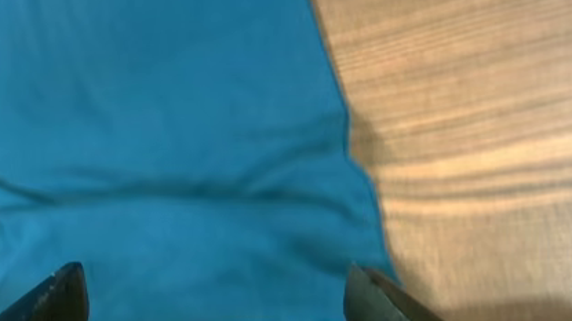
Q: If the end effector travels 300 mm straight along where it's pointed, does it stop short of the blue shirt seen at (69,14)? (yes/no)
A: yes
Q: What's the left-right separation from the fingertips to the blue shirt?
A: I'd say 160 mm to the left.
